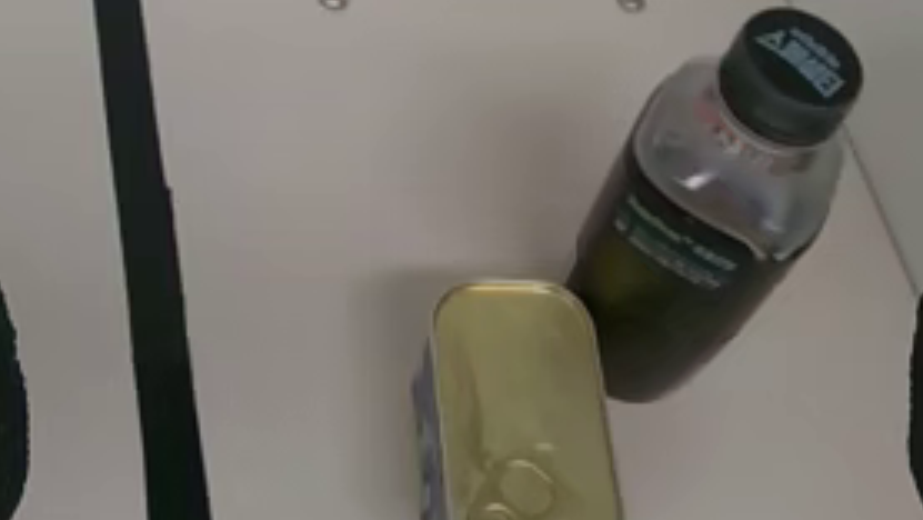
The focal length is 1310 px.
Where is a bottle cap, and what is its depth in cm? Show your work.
Position in the image: (794, 71)
Endpoints: (734, 40), (845, 114)
Span in pixels = sqrt((845 - 734)^2 + (114 - 40)^2) = 133 px
Physical span ≈ 3.8 cm
Distance = focal length * physical span / span in pixels = 1310 * 3.8 / 133 = 37.4 cm
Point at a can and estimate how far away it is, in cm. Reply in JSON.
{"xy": [518, 488], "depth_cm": 40.9}
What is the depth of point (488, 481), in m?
0.41
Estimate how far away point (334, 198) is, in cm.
50.5
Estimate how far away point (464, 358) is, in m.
0.43
